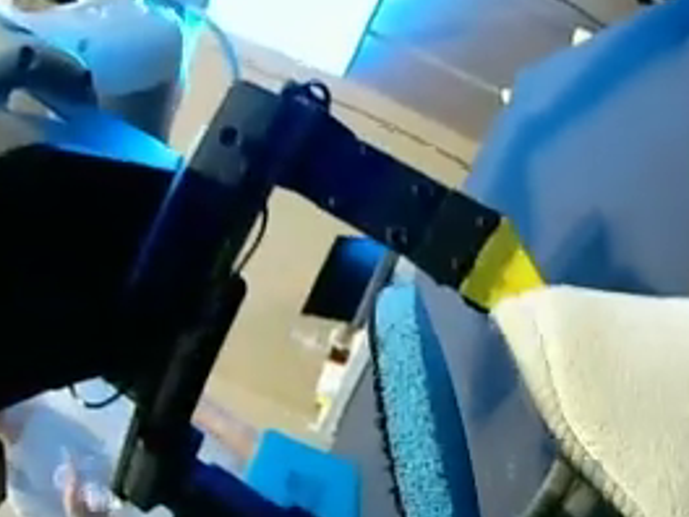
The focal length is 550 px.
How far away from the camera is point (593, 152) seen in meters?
0.42

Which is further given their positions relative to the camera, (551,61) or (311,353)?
(311,353)

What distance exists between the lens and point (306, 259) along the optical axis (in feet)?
7.91

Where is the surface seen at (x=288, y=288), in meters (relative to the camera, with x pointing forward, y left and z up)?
(2.477, 0.253, -0.129)

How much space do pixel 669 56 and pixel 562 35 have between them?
1821 millimetres

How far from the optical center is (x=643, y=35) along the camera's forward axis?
426 mm

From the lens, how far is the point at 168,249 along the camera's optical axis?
0.463ft

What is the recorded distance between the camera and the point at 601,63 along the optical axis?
50.5cm

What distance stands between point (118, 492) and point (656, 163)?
0.33m

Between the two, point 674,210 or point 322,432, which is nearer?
point 674,210

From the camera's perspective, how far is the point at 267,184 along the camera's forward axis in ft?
0.45

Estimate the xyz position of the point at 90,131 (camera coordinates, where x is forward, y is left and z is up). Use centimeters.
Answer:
(13.8, 7.1, 3.6)

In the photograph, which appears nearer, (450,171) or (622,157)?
(622,157)

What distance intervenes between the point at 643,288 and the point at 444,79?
1.95m

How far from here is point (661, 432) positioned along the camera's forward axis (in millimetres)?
54

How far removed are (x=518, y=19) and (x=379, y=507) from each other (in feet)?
6.32

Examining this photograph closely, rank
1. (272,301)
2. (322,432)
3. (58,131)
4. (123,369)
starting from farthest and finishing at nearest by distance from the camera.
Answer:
(272,301), (322,432), (123,369), (58,131)

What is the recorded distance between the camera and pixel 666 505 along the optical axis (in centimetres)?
5.1

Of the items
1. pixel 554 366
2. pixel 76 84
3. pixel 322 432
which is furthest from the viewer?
pixel 322 432

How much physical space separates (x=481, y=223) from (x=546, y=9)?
2.14 metres

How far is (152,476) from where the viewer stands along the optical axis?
152mm

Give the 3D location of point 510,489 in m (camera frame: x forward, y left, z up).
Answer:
(0.291, -0.094, -0.135)

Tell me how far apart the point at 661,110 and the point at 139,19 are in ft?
1.11
